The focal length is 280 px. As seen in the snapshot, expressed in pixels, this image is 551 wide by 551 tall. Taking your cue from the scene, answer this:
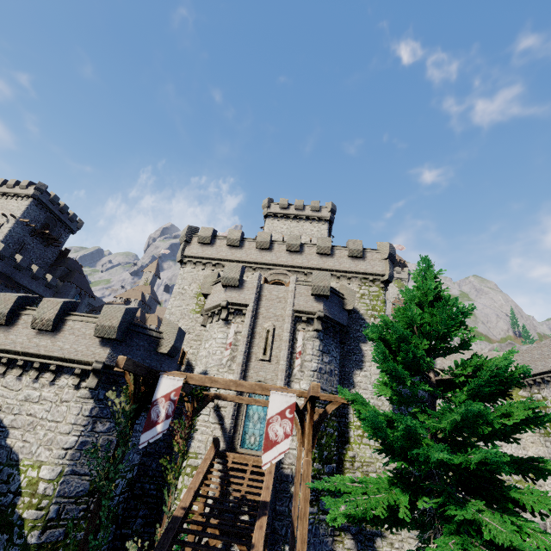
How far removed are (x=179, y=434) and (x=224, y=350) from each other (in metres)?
6.52

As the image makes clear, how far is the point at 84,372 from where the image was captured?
50.1ft

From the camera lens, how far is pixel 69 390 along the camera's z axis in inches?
584

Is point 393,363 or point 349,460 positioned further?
point 349,460

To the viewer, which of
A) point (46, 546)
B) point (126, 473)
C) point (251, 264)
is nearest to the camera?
point (46, 546)

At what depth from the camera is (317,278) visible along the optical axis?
68.4 ft

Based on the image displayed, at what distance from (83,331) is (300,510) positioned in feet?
48.8

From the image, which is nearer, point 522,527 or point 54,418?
point 522,527

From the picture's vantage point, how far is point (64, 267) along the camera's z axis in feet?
173

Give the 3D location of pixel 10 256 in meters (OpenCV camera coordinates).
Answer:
(-38.47, -2.69, 40.03)

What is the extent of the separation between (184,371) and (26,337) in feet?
34.1

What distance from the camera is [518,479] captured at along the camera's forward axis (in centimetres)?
2425

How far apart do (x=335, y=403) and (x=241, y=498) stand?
6384 millimetres

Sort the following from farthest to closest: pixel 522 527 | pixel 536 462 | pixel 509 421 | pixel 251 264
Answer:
pixel 251 264
pixel 536 462
pixel 509 421
pixel 522 527

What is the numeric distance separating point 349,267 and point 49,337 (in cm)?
2286

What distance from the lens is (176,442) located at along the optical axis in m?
13.9

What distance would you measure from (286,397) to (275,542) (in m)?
11.8

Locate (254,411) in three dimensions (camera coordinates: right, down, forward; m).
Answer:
(-1.36, 8.78, 17.73)

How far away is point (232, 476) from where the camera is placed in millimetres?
15984

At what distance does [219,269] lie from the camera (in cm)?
2691

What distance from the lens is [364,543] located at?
628 inches

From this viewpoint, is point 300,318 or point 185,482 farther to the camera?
point 300,318

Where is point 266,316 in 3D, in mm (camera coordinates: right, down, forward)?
(-679, 3071, 20688)
